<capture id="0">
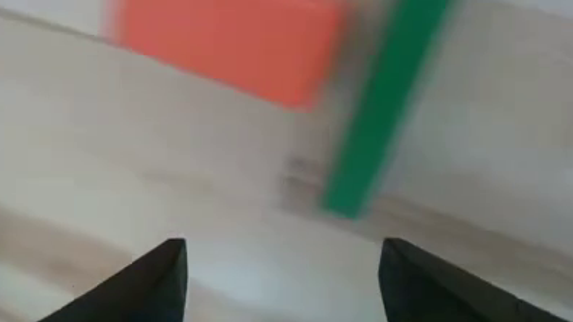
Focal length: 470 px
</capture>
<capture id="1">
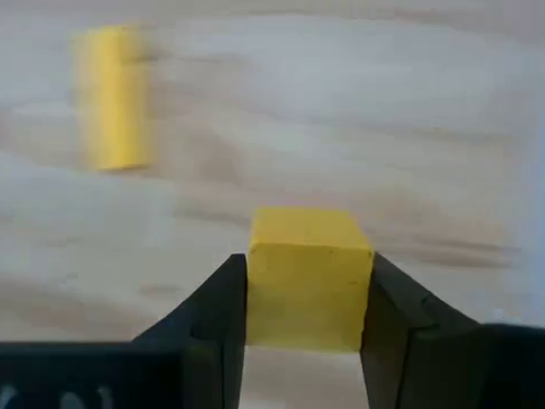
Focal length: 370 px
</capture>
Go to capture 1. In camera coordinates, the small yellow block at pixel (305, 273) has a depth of 86 mm.
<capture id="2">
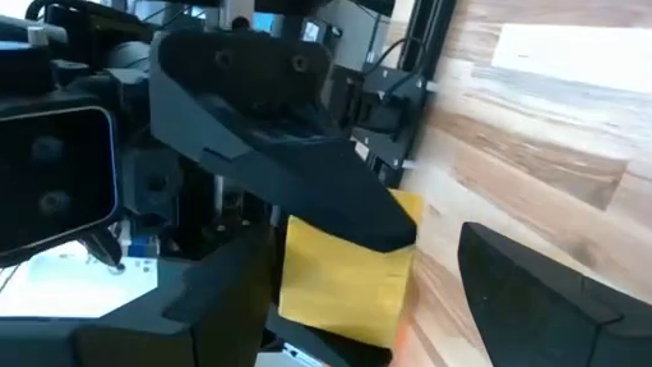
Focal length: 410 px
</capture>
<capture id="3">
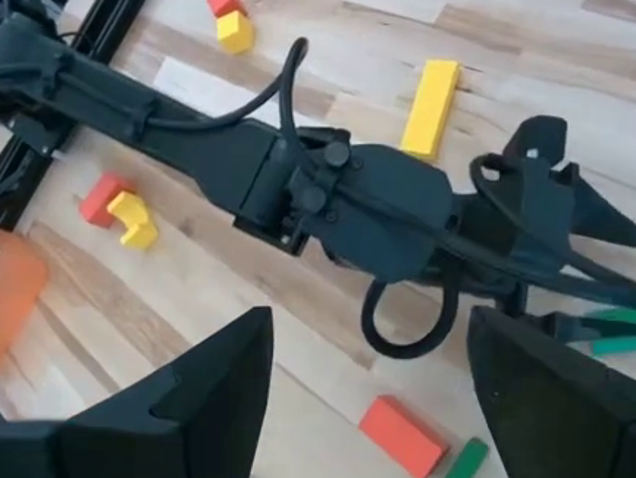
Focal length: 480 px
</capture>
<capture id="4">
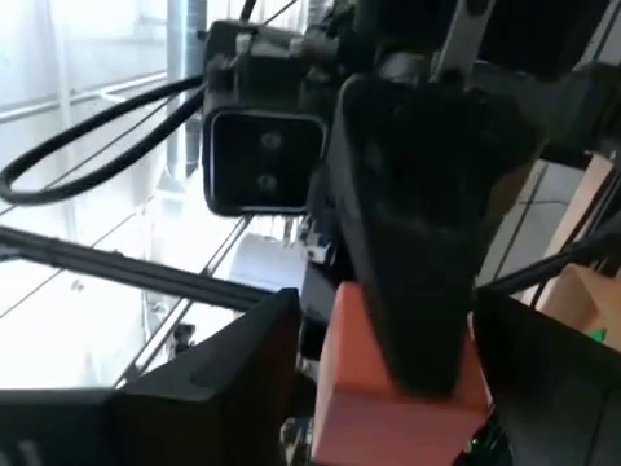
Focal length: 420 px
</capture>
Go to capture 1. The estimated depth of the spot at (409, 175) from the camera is 209 mm.
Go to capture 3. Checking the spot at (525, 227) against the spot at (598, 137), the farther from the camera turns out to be the spot at (598, 137).
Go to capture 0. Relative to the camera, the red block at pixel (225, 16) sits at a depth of 120 mm.
